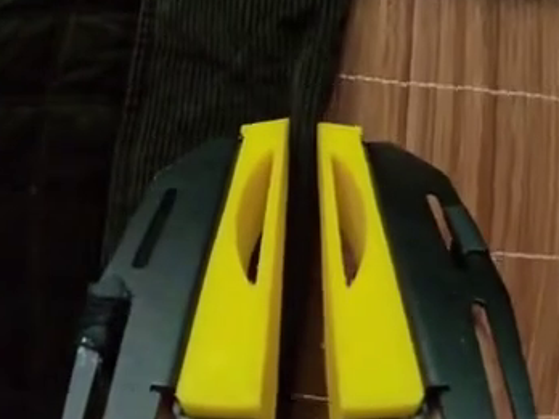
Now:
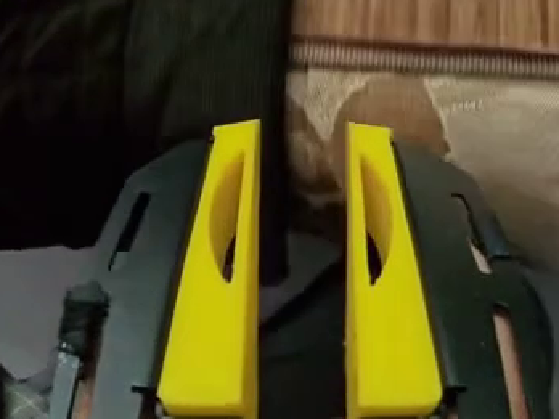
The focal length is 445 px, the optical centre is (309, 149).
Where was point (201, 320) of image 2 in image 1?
moved
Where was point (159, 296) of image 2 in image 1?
on the gripper
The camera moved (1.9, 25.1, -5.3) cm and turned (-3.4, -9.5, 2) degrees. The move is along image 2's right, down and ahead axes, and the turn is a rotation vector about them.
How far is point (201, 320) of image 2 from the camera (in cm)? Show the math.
Same point in image 1: it moved, so can't triangulate
Depth ≈ 7.0 cm
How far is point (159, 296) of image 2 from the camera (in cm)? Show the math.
Same point in image 1: it moves with the camera, so can't triangulate
Depth ≈ 7.3 cm
